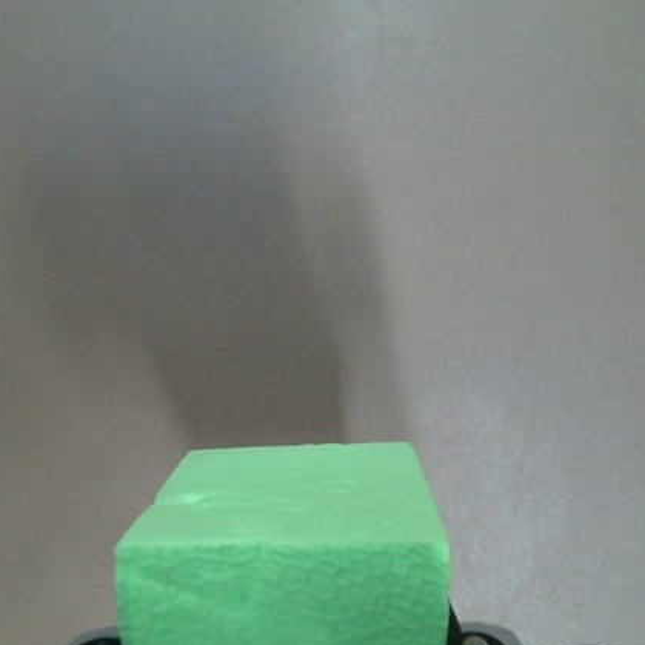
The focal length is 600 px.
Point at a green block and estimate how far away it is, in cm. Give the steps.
Pixel: (282, 570)
Endpoints: (117, 591), (447, 591)
Apparent size = 447 − 117 = 330 px
Actual size ≈ 6.0 cm
Depth = focal length × actual size / apparent size = 600 × 6.0 / 330 = 10.9 cm
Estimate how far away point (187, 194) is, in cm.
24.1
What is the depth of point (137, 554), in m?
0.106
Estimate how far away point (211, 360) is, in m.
0.246
